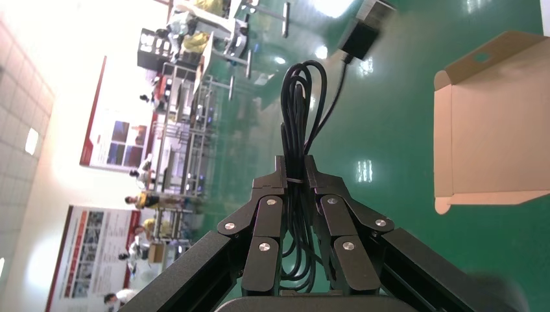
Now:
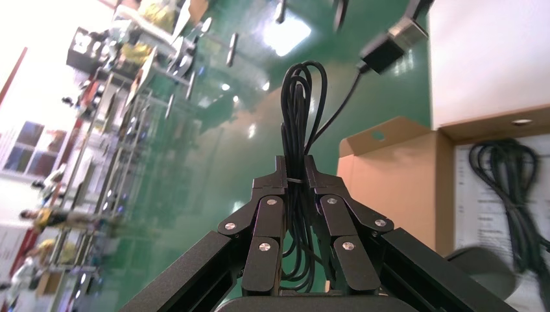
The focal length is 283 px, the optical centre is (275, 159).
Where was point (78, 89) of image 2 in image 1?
[151, 85]
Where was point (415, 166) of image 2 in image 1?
[528, 77]
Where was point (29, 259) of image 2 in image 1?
[138, 235]
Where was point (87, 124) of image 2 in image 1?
[162, 116]
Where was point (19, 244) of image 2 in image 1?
[128, 223]
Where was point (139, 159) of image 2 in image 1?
[209, 142]
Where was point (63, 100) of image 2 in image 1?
[141, 97]
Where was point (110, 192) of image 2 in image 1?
[190, 175]
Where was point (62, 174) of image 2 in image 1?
[150, 162]
